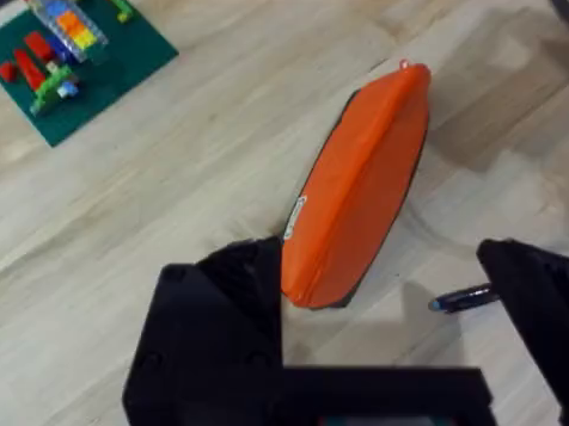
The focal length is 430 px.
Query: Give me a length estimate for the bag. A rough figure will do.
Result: About 213 millimeters
